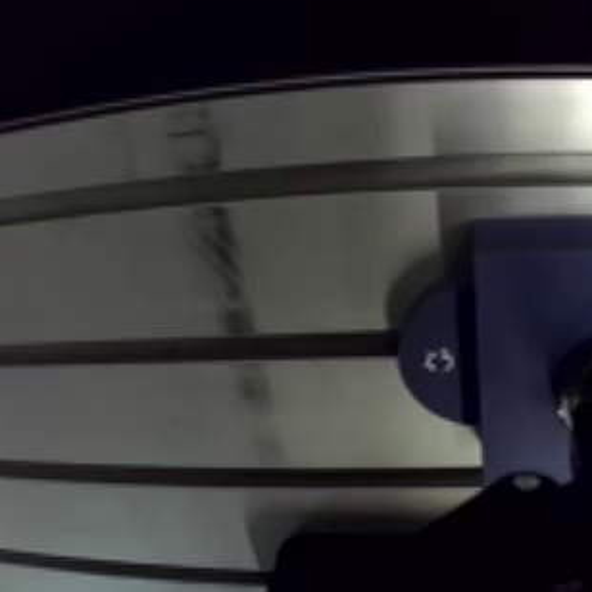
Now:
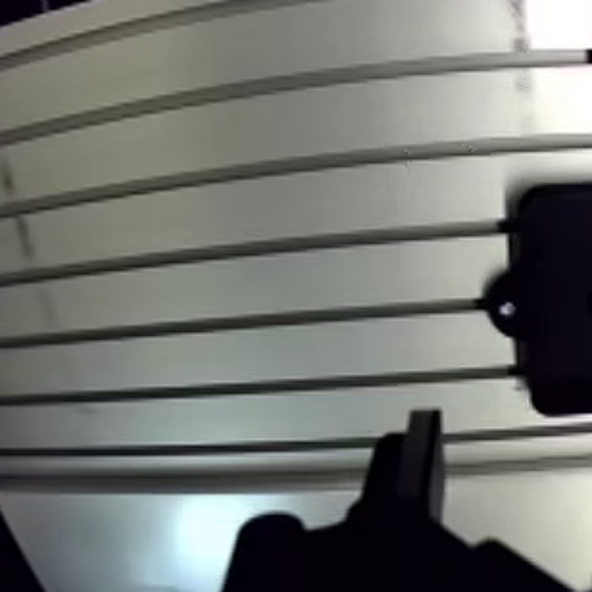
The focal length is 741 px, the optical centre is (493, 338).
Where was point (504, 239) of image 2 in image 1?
out of view
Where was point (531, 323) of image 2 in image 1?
out of view
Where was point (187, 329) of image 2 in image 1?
out of view
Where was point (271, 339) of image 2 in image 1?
out of view
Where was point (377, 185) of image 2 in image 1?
[68, 507]
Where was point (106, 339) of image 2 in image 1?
out of view
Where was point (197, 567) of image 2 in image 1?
out of view
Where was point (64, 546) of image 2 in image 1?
out of view
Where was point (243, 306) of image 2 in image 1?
out of view
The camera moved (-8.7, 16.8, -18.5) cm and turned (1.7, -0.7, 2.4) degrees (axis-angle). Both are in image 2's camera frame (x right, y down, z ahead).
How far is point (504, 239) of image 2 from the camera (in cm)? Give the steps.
In image 1: out of view, so can't triangulate
Estimated depth ≈ 44.4 cm
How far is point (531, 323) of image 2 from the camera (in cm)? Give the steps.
In image 1: out of view, so can't triangulate
Estimated depth ≈ 45.6 cm
